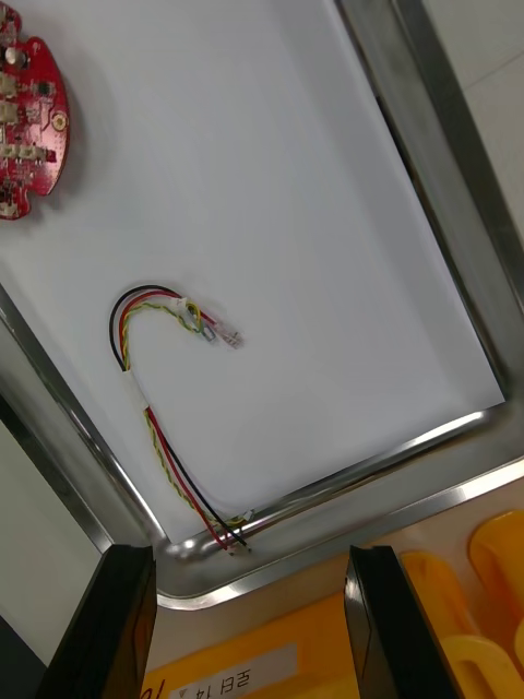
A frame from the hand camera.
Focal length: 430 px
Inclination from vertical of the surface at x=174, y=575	28°
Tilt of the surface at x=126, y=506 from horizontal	80°
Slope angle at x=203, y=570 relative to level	66°
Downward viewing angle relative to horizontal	74°
